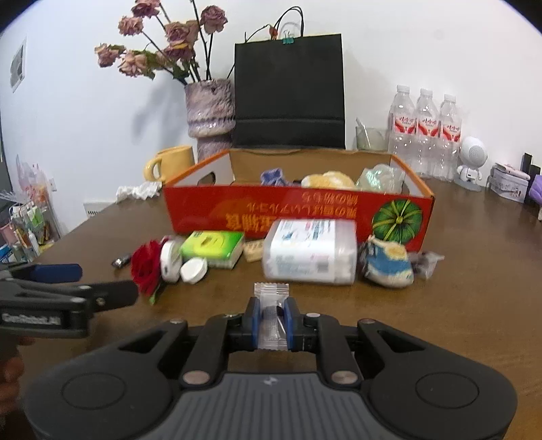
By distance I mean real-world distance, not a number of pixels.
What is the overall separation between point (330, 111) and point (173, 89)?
518 mm

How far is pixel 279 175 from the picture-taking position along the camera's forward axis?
0.972ft

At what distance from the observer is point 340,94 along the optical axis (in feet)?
1.453

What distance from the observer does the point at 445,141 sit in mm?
466

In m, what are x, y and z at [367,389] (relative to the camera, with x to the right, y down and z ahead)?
(0.023, 0.036, 0.051)

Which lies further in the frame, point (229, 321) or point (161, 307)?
point (161, 307)

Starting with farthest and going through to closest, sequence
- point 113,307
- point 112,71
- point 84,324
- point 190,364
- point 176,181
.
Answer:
point 112,71 > point 176,181 > point 113,307 > point 84,324 > point 190,364

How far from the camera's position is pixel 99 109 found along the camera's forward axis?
0.748 m

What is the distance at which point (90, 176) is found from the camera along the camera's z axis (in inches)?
37.15

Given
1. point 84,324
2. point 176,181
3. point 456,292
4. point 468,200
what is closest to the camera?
point 84,324

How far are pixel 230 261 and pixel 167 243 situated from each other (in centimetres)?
6.6

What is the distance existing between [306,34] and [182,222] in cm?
56.9

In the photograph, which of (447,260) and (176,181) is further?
(176,181)

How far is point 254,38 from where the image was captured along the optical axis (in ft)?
1.656

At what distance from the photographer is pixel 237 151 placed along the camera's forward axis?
48.1cm

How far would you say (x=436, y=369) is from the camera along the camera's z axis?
51 mm

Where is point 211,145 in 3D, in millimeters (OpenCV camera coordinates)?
(-156, -252, 600)

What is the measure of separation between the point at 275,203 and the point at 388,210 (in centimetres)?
12.3

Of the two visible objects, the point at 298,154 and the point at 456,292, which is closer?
the point at 456,292

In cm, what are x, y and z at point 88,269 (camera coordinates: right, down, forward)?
(-24.8, 3.5, 27.4)

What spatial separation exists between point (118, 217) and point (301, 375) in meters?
0.481

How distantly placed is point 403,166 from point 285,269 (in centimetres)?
27.5

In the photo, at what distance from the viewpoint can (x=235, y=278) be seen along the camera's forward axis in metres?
0.249
